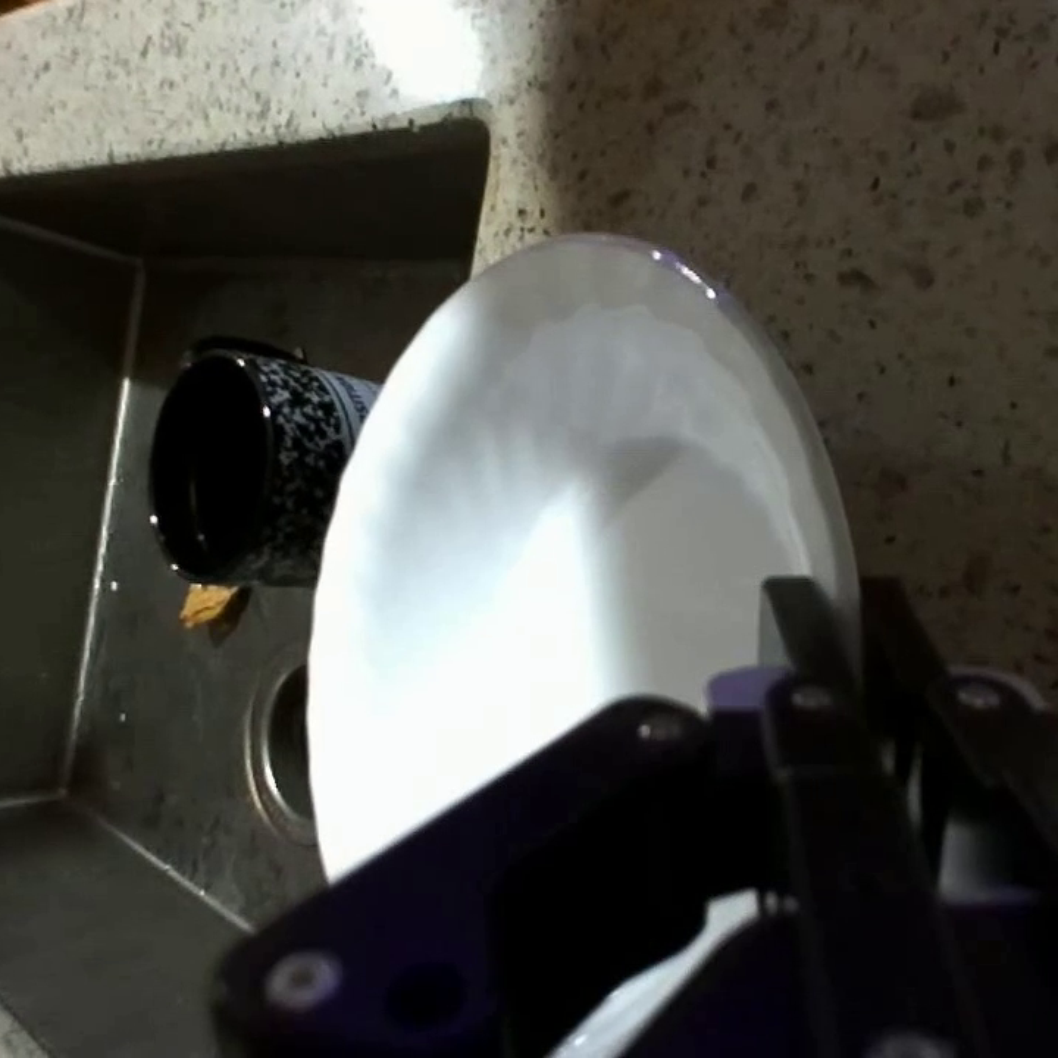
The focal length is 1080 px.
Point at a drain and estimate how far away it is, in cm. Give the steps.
Position in the image: (275, 717)
Edge pixels: (274, 685), (281, 835)
Size in pixels = √((281 - 274)² + (835 - 685)²) = 150 px
True size ≈ 8.4 cm
Depth = focal length · true size / size in pixels = 1080 · 8.4 / 150 = 60.5 cm
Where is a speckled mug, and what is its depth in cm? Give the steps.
Position in the image: (262, 413)
Edge pixels: (209, 583), (284, 352)
Size in pixels = √((284 - 209)² + (583 - 352)²) = 243 px
True size ≈ 8.7 cm
Depth = focal length · true size / size in pixels = 1080 · 8.7 / 243 = 38.7 cm
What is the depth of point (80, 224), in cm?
64.5
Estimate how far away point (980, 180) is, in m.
0.218
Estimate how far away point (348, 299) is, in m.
0.591
